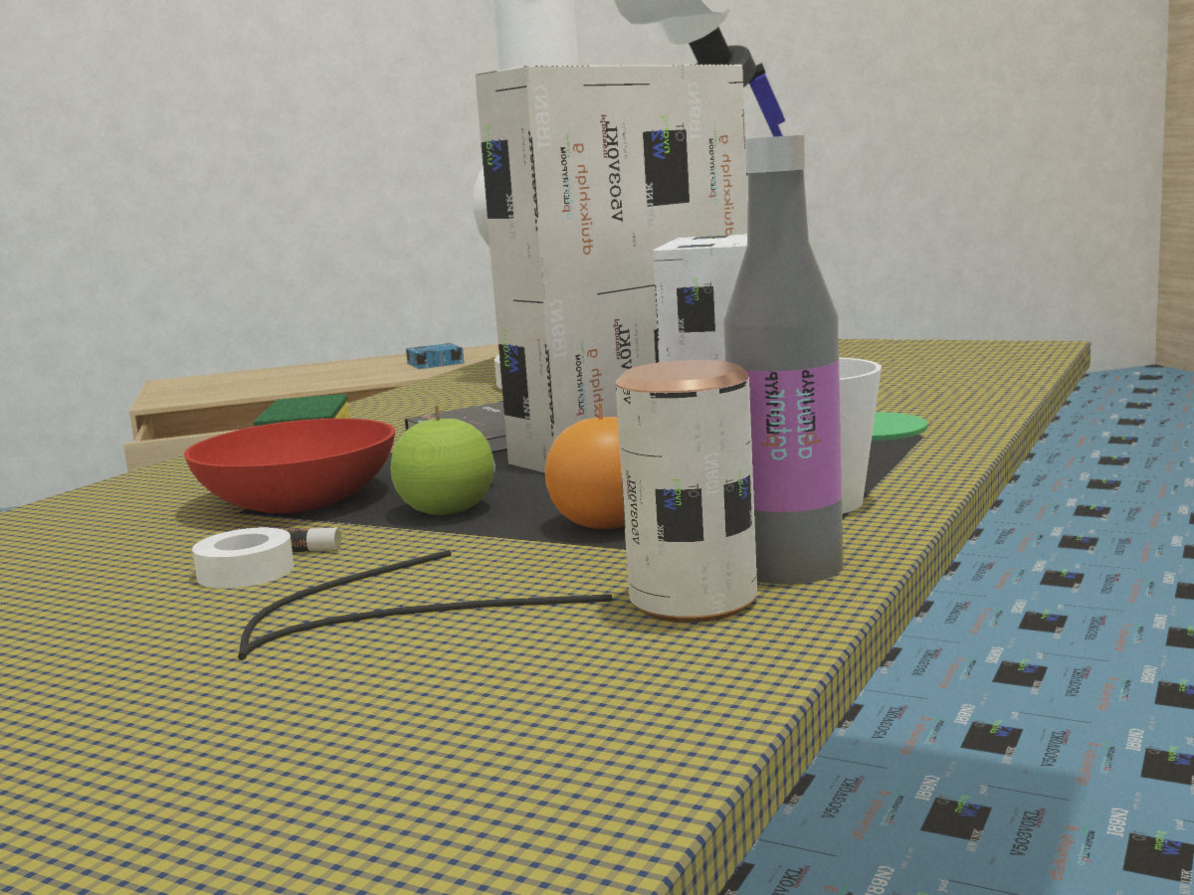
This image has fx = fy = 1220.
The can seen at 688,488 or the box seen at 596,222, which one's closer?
The can
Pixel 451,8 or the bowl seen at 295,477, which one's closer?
The bowl seen at 295,477
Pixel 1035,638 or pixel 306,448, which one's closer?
Pixel 306,448
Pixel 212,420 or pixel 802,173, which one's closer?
Pixel 802,173
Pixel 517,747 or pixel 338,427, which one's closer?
Pixel 517,747
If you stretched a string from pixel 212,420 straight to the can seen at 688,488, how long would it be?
158 cm
